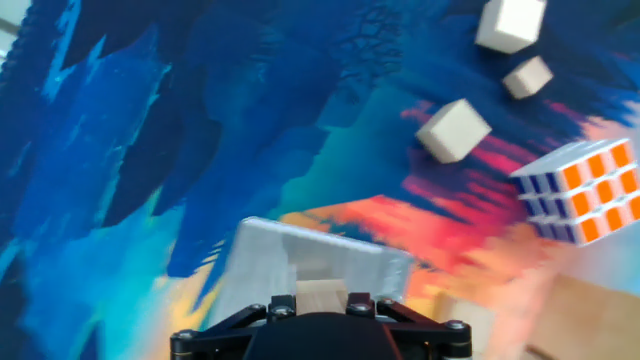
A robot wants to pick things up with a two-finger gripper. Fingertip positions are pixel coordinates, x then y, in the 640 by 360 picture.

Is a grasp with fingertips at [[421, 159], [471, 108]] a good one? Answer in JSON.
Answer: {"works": true}

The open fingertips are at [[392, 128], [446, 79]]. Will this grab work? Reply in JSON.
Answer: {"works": false, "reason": "slips"}

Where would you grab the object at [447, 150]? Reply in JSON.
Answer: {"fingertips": [[406, 101], [486, 164]]}

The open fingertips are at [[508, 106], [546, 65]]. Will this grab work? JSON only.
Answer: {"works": true}

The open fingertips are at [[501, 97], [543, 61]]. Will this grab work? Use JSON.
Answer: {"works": true}

